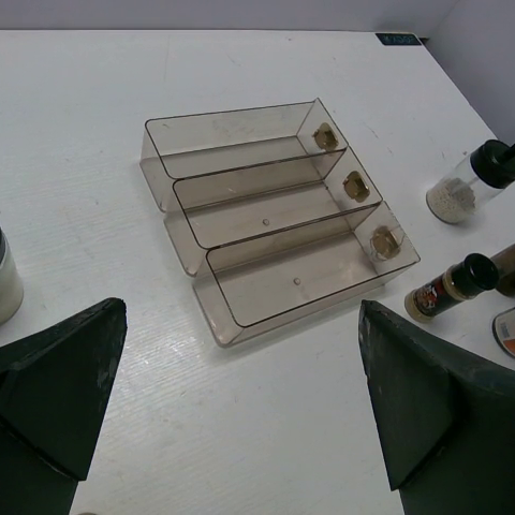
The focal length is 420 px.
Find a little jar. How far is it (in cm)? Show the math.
Pixel: (483, 174)
Edge pixels: (435, 214), (503, 158)
Size in the image = sqrt((503 - 435)^2 + (214 - 158)^2) = 88 px
Physical size ≈ 11.1 cm
Distance from the camera = focal length * physical size / size in the image = 420 * 11.1 / 88 = 53.0 cm
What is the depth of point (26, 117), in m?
0.451
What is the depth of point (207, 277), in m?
0.432
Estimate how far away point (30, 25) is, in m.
0.511
